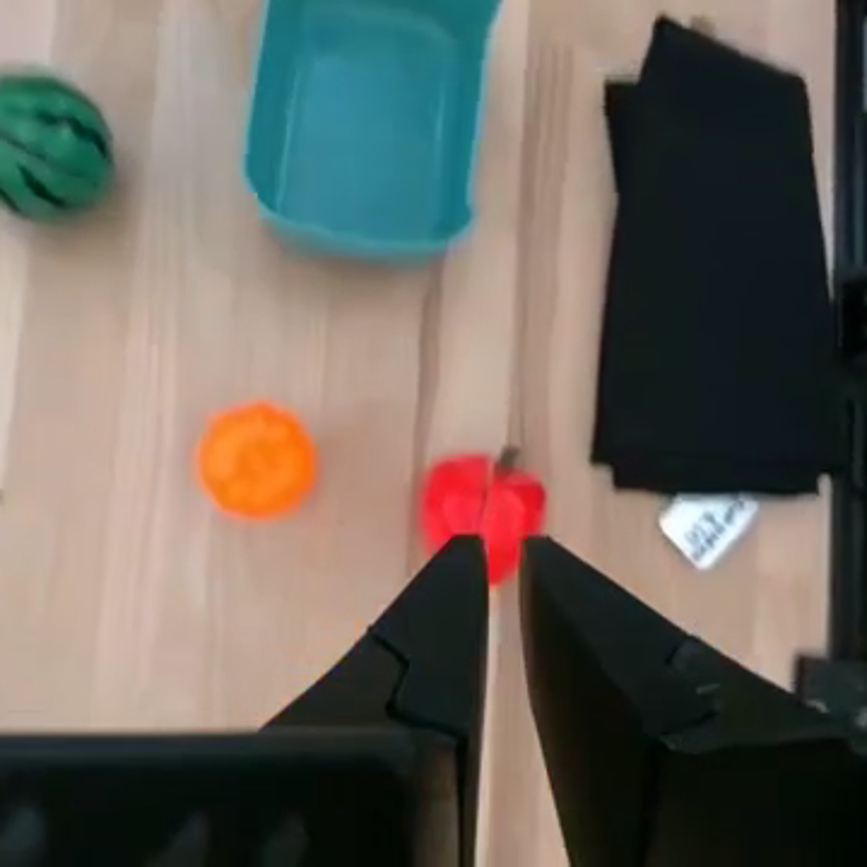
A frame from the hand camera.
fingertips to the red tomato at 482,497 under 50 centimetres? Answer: yep
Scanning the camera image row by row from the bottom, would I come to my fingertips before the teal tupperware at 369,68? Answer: yep
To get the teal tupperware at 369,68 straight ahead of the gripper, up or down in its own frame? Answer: up
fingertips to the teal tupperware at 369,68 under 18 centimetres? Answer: nope
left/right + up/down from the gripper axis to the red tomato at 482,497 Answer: right 0.9 centimetres / down 8.5 centimetres
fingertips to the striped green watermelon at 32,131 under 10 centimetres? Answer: nope
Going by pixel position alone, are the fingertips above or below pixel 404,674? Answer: above
